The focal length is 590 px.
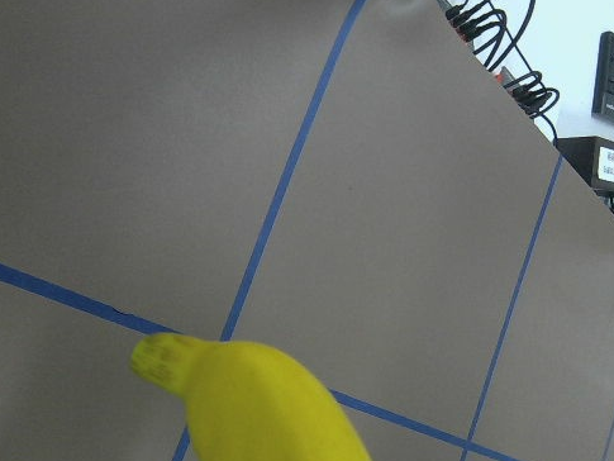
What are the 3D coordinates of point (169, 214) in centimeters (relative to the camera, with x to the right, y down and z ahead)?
(-10.4, -1.2, 44.1)

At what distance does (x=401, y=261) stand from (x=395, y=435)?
0.619ft

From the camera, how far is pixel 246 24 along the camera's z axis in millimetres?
474

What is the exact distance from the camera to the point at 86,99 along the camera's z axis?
39.6 centimetres

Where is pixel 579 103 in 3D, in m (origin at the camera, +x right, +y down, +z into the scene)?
(0.465, -0.217, 1.044)

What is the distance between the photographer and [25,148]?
372 mm

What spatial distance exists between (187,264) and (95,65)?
158mm

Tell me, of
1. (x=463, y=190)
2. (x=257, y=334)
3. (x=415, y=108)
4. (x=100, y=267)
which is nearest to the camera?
(x=100, y=267)

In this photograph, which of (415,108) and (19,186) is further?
(415,108)

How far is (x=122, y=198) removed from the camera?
0.416 metres

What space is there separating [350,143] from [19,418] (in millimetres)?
358

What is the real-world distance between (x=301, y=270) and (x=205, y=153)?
14.1 centimetres

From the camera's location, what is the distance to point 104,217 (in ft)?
1.340

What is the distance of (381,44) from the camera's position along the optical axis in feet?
1.880

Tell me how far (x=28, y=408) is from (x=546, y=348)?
682 mm

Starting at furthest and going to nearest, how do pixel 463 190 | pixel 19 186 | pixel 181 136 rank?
pixel 463 190
pixel 181 136
pixel 19 186

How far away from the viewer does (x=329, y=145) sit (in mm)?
541

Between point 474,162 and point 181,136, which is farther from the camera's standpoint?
point 474,162

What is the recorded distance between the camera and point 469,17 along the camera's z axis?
2.471 feet

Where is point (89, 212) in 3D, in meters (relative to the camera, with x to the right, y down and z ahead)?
(-0.151, -0.013, 0.402)

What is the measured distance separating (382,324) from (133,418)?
0.274 m

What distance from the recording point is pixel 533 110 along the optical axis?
843 mm

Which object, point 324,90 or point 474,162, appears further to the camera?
point 474,162
